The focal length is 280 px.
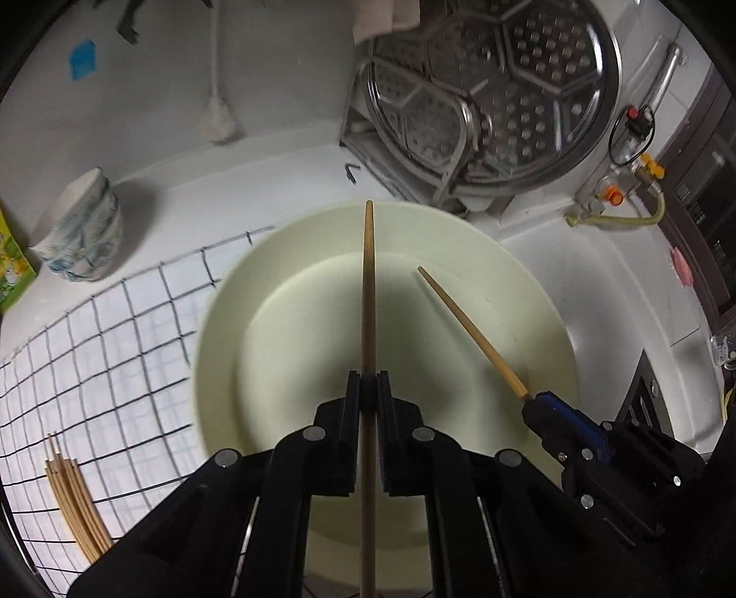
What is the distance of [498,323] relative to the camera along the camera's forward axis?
266mm

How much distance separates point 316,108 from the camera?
335 millimetres

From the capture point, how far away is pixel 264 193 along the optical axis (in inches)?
12.73

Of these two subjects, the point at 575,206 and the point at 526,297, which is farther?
the point at 575,206

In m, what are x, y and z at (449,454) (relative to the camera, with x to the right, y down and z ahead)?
(0.023, 0.041, 0.069)

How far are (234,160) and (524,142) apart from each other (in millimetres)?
363

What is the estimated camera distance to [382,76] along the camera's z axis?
27.0 centimetres

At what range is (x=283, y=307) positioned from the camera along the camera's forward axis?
0.748ft

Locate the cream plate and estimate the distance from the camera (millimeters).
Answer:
[529, 295], 236 millimeters

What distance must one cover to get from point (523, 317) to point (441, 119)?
223 millimetres

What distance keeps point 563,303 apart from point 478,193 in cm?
22.3

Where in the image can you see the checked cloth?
(116, 350)

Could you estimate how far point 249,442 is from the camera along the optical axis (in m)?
0.174

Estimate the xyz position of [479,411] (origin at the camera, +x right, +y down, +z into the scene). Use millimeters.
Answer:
(97, 89, 220)

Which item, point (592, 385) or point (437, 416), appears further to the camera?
point (592, 385)

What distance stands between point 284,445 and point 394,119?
14.17 inches

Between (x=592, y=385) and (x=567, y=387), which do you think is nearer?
(x=567, y=387)

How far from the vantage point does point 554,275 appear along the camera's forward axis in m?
0.364

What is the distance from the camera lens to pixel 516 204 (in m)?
0.320
